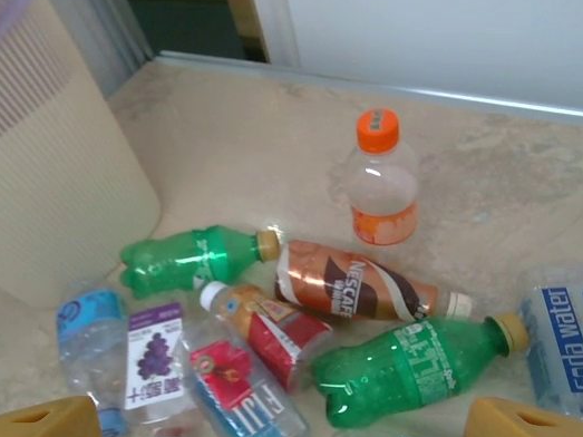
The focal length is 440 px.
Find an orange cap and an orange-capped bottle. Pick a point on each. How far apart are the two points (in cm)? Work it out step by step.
Orange cap: pixel (378, 125), depth ≈ 31.0 cm
Orange-capped bottle: pixel (381, 181), depth ≈ 33.6 cm
Offset across the image ≈ 3.6 cm
Depth offset = 33.6 - 31.0 = 2.6 cm
Distance = √(offset across the image² + depth offset²) = √(3.6² + 2.6²) = 4.4 cm
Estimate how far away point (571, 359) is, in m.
0.290
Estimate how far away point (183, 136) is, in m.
0.635
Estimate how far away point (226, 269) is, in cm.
42.6
